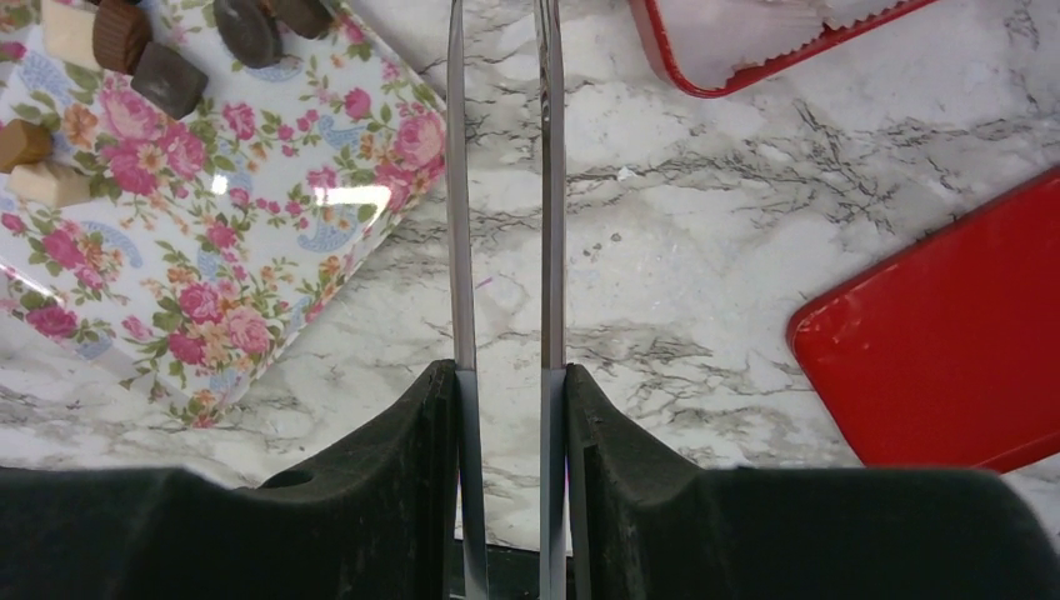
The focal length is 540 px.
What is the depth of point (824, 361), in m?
0.339
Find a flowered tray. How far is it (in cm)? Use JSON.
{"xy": [174, 275], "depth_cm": 34.1}
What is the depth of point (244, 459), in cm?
41.4
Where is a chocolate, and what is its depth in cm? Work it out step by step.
Pixel: (170, 80)
Endpoints: (152, 101), (183, 59)
Span in pixels = sqrt((183 - 152)^2 + (101 - 59)^2) = 52 px
Physical span ≈ 2.7 cm
Distance from the camera = focal length * physical span / span in pixels = 540 * 2.7 / 52 = 28.0 cm
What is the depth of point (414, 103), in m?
0.286
